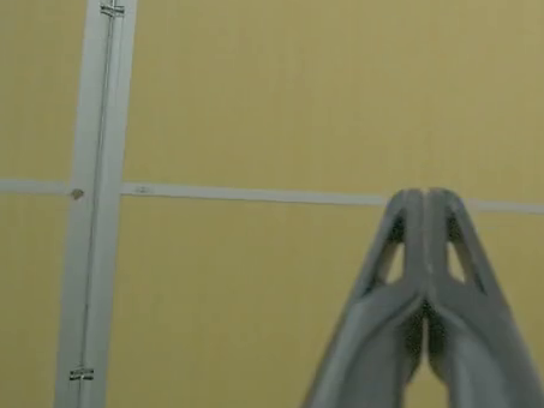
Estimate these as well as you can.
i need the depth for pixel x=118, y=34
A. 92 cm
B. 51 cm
A. 92 cm
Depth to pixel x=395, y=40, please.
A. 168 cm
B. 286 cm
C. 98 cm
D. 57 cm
C. 98 cm
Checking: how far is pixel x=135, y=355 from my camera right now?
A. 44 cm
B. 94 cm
B. 94 cm
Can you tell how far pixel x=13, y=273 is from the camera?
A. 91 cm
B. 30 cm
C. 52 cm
A. 91 cm
